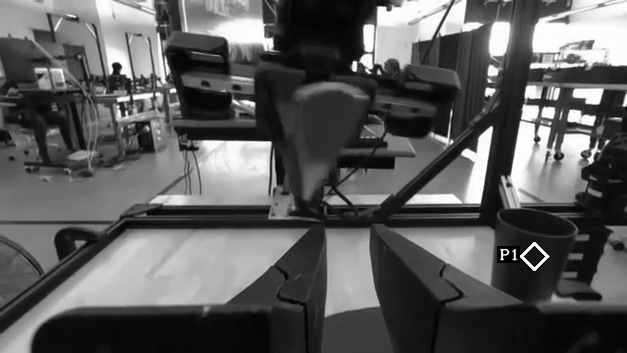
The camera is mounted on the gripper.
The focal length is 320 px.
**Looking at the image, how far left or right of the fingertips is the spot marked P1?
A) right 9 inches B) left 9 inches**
A

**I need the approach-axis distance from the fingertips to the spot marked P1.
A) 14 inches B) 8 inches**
B

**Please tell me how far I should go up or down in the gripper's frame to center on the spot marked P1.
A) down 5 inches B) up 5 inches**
A

